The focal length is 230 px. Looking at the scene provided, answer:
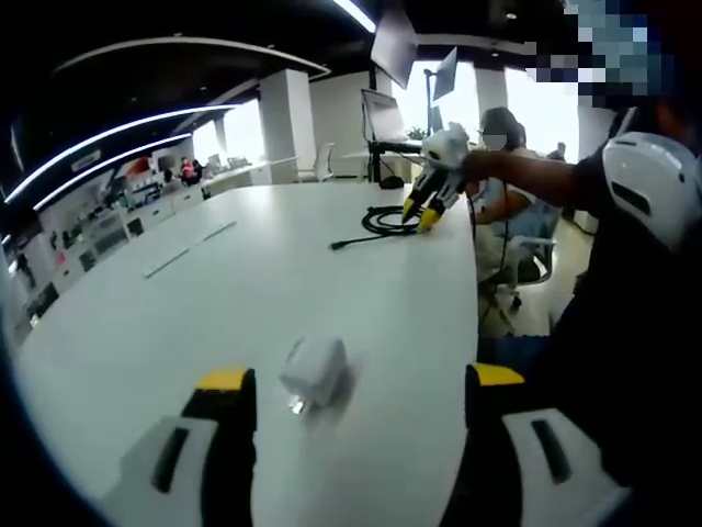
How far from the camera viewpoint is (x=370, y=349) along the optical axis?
20.0cm

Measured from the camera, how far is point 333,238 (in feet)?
1.35

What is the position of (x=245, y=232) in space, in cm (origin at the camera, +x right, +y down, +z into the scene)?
(-26.0, -7.4, 49.5)

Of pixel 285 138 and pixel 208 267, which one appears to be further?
pixel 285 138

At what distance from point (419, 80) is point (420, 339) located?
4.82m

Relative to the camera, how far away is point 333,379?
0.506 ft

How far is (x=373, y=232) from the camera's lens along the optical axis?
0.42 m

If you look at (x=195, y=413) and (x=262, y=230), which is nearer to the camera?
(x=195, y=413)

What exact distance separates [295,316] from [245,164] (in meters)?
4.61

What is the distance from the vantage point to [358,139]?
4471 mm

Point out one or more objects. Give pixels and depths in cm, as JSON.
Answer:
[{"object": "white charger adapter", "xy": [313, 368], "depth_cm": 14.2}]

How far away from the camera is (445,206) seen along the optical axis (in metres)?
0.38

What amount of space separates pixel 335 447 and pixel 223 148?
7.07m

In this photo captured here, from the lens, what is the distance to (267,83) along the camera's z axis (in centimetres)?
327.2

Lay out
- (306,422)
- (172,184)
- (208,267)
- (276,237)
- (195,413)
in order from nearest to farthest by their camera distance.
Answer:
1. (195,413)
2. (306,422)
3. (208,267)
4. (276,237)
5. (172,184)

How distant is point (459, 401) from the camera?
0.470 feet

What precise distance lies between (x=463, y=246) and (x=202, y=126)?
7.75 m

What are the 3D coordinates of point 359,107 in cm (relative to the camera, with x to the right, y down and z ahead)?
(5.5, -330.3, 408.4)
